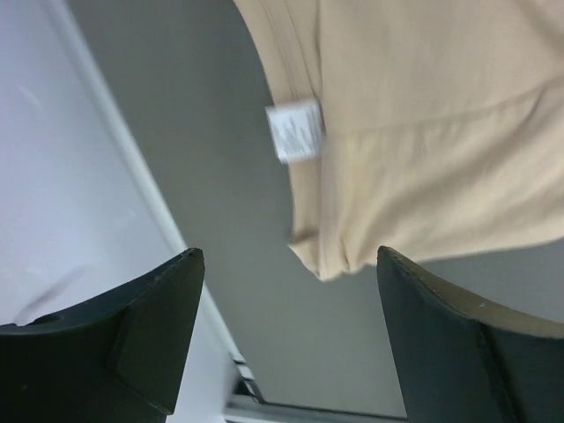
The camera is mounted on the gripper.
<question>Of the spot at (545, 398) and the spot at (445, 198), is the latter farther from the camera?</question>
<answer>Yep.</answer>
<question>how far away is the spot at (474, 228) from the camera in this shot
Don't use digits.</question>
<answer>Twenty-one centimetres.</answer>
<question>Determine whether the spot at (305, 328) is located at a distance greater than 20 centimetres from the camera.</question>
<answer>Yep.</answer>
